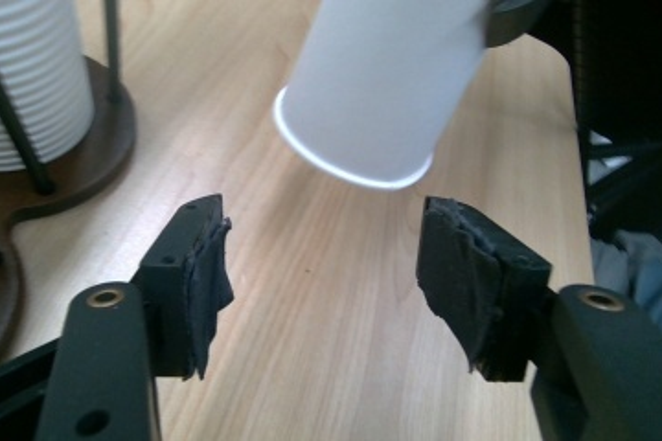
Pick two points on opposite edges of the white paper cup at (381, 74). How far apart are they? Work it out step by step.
Real size: about 5.9 cm
Edges: (307, 39), (455, 109)
Size in the image = sqrt((455 - 307)^2 + (109 - 39)^2) = 164 px
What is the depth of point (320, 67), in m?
0.142
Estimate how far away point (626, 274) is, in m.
0.282
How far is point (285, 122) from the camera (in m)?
0.165
